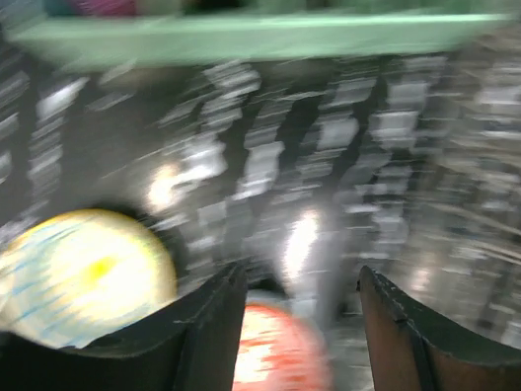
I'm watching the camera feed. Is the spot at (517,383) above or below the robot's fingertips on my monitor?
below
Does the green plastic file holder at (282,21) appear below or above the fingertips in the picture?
above
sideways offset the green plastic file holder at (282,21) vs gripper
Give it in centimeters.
1.9 centimetres to the left
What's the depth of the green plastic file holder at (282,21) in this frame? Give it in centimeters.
approx. 27.6 centimetres
